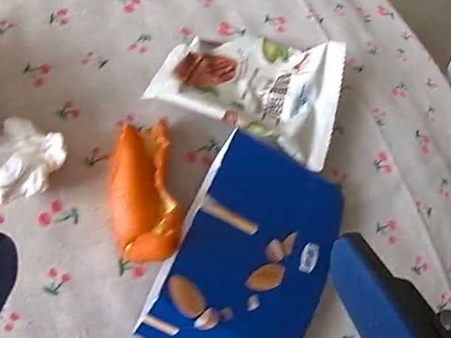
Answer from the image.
Left/right direction to push the white snack wrapper at pixel column 278, row 92 to the orange peel at pixel column 143, row 213: left.
Vertical direction of the white snack wrapper at pixel column 278, row 92 from the orange peel at pixel column 143, row 213 in the frame: up
